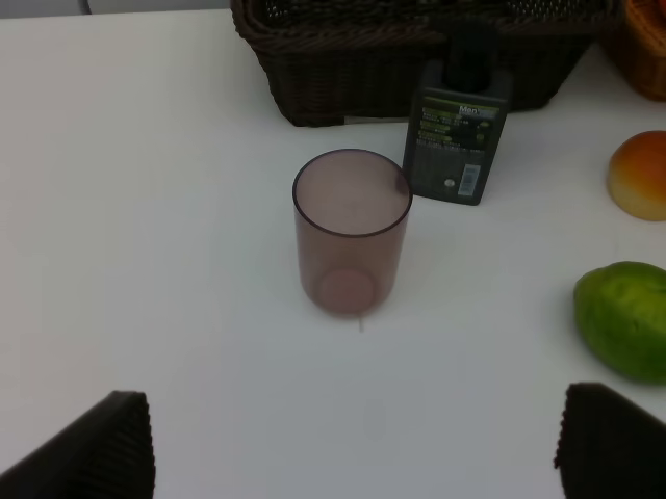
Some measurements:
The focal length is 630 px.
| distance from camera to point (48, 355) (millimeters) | 393 |
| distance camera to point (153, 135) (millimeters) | 515 |
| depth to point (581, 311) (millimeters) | 395 |
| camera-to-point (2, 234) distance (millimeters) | 448 |
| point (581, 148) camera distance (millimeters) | 532 |
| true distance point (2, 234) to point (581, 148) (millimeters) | 453 |
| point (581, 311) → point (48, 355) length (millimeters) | 331 |
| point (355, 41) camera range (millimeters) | 443 |
